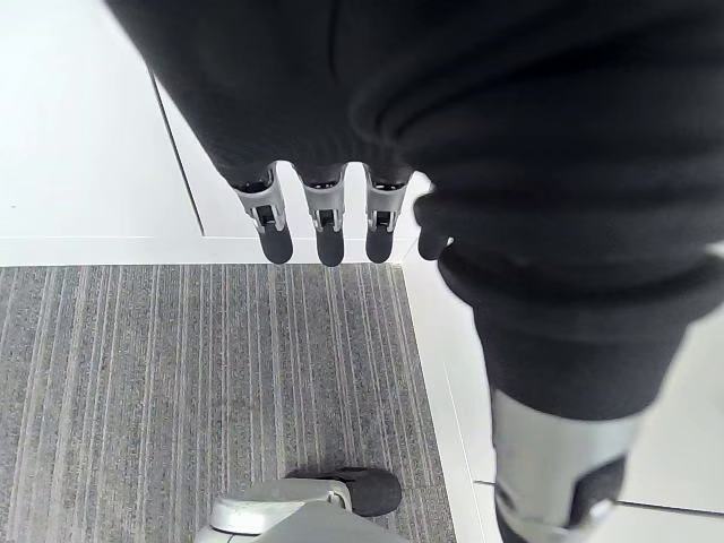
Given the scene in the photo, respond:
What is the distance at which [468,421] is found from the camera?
1.656 ft

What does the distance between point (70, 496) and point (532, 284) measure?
24.97 inches

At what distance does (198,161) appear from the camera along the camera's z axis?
0.416 m

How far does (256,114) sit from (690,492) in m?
0.321

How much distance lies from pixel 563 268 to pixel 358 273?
59.6 cm

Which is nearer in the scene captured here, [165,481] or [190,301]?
[165,481]

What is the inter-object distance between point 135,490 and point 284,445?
197 mm

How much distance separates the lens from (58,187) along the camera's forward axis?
42.8 cm

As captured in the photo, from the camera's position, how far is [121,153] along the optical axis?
1.264 feet

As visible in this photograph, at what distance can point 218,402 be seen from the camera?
513 mm

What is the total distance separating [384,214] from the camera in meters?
0.173

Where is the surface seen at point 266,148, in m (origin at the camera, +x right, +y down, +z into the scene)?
(-0.023, -0.029, 0.075)

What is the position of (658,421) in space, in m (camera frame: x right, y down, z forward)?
(0.195, 0.096, 0.235)

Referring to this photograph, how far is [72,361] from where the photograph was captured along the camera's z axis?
1.611ft

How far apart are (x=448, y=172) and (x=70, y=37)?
360 millimetres

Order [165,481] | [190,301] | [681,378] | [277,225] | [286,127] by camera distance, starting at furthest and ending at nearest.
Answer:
[190,301]
[165,481]
[681,378]
[277,225]
[286,127]

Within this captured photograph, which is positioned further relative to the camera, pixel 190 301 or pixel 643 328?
pixel 190 301

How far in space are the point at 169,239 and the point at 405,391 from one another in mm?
457

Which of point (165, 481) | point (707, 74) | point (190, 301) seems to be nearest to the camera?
point (707, 74)

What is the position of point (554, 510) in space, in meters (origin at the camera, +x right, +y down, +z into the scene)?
(0.043, 0.054, 0.081)

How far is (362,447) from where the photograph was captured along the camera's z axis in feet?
1.763

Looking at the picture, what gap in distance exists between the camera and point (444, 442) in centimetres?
54.9

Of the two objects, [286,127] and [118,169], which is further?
[118,169]
